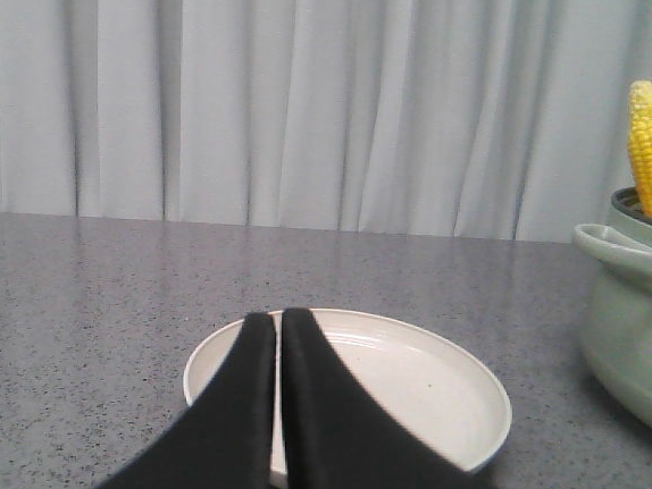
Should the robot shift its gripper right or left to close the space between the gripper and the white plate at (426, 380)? right
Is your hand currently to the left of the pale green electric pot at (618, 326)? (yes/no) yes
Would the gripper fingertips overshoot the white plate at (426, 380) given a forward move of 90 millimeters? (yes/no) no
